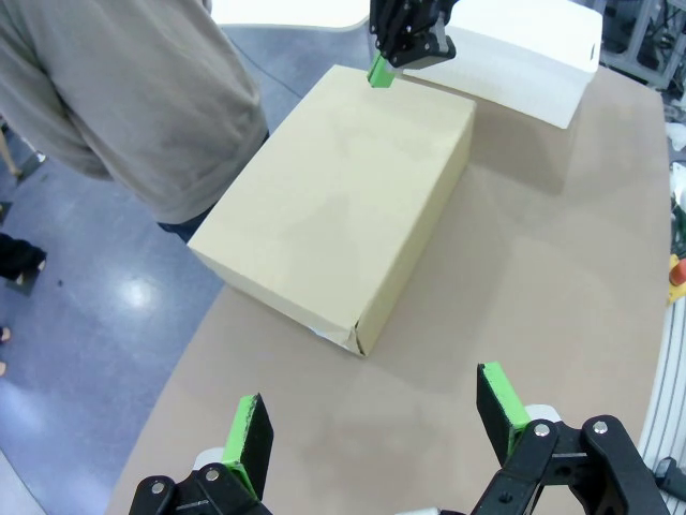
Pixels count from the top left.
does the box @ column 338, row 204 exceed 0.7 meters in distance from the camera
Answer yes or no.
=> no
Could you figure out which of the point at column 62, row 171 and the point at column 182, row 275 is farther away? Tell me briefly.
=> Farther: the point at column 62, row 171
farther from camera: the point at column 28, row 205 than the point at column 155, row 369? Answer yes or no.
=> yes
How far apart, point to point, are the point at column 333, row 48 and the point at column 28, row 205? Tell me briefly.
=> Looks like 2.33 meters.
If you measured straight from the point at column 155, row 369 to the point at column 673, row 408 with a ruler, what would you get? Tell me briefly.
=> Approximately 1.65 meters.
